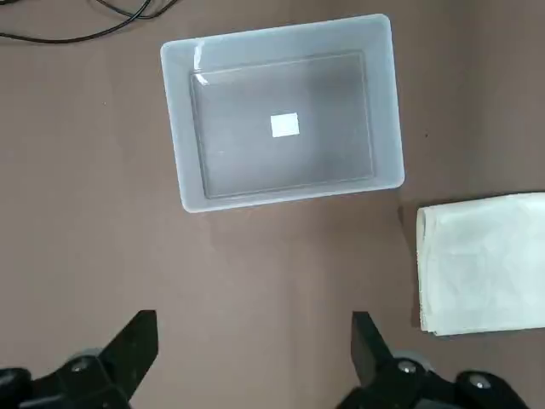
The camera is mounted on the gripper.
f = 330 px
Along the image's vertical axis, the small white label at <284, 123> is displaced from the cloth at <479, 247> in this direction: up.
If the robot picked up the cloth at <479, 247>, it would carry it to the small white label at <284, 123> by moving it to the left in the frame.
